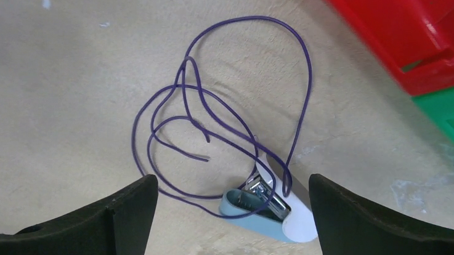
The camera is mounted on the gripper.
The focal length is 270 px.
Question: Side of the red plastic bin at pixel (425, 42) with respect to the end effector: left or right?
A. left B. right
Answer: B.

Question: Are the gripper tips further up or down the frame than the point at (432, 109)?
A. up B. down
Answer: B.

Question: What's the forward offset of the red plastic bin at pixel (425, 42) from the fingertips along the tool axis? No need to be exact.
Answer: 2 cm

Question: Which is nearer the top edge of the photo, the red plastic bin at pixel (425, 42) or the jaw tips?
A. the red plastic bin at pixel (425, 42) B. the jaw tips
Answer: A.

